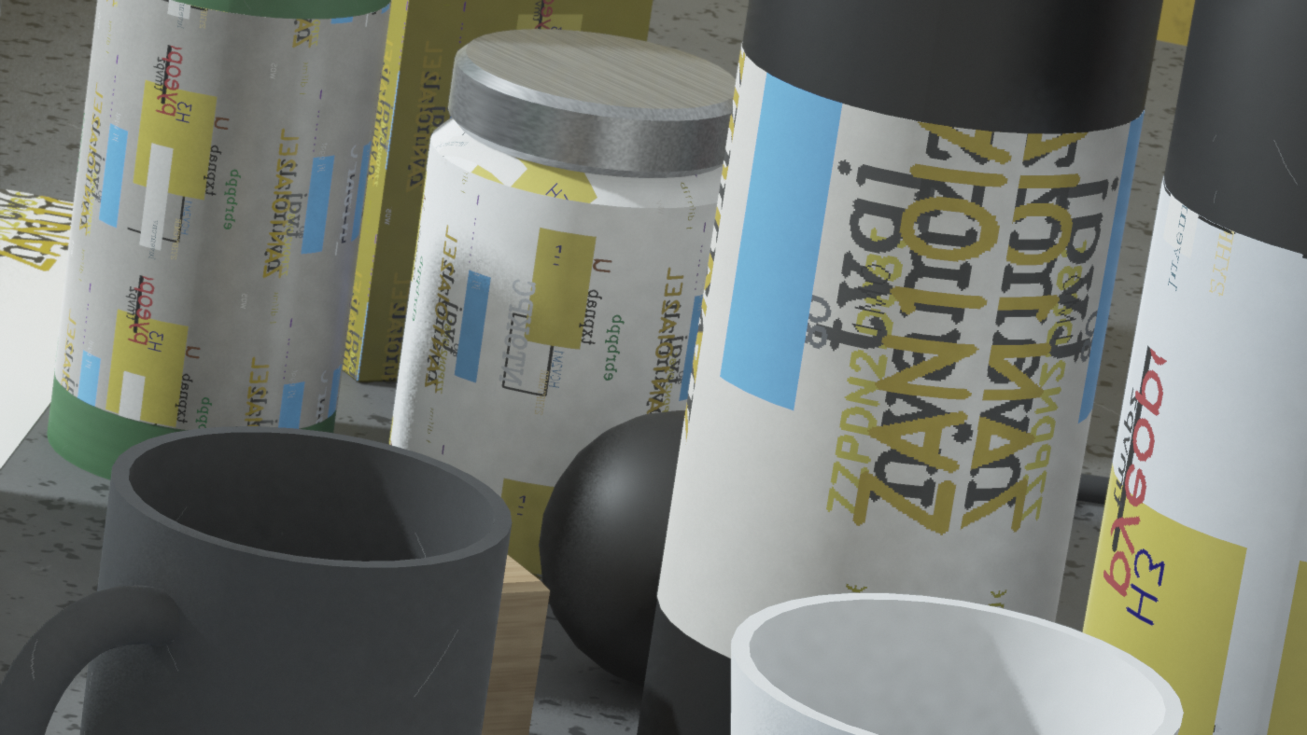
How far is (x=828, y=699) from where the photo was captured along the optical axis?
100.7 centimetres

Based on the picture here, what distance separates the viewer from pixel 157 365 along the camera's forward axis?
4.066ft

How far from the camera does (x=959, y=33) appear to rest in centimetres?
104.0

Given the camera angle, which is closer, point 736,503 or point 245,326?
point 736,503

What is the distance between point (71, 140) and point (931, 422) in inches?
19.00

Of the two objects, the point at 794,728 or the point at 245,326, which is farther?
the point at 245,326

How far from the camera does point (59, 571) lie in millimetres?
1193

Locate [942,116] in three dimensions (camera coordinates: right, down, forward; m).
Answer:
(0.052, -0.045, 1.044)

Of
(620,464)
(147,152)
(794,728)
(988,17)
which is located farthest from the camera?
(147,152)

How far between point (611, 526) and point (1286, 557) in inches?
7.17

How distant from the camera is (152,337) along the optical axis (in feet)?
4.062

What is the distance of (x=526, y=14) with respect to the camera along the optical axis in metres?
1.327

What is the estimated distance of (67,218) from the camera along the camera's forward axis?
4.687 ft

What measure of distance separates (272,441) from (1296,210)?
0.187 m

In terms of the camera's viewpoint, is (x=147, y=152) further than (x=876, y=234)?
Yes

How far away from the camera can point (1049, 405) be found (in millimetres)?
1073

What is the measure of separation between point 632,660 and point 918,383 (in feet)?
0.408

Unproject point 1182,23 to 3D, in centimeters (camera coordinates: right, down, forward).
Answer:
(16.1, -10.5, 176.5)

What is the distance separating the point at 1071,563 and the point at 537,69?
17.8 cm

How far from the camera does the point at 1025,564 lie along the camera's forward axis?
3.554ft

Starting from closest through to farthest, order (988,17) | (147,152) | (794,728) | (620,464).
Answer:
(794,728)
(988,17)
(620,464)
(147,152)

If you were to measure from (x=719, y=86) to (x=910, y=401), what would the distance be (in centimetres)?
17.2

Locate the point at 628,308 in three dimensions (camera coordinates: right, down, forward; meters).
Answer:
(-0.005, -0.012, 1.199)
